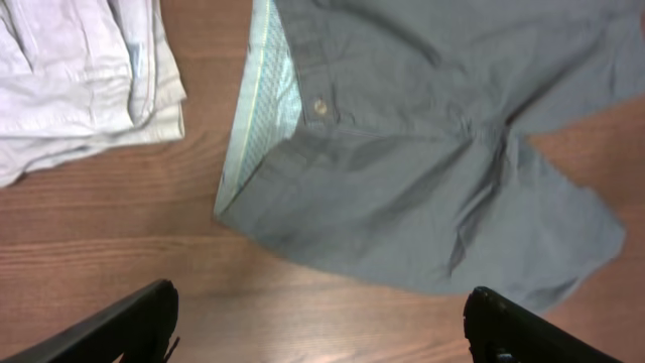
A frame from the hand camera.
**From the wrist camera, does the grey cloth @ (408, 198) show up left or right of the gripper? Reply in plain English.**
The lateral correction needed for the grey cloth @ (408, 198) is to the right.

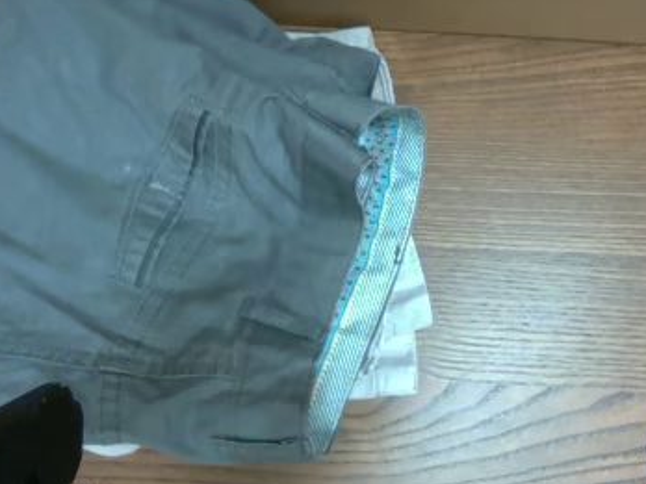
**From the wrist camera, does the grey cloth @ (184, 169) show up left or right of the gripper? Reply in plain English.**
The lateral correction needed for the grey cloth @ (184, 169) is to the left.

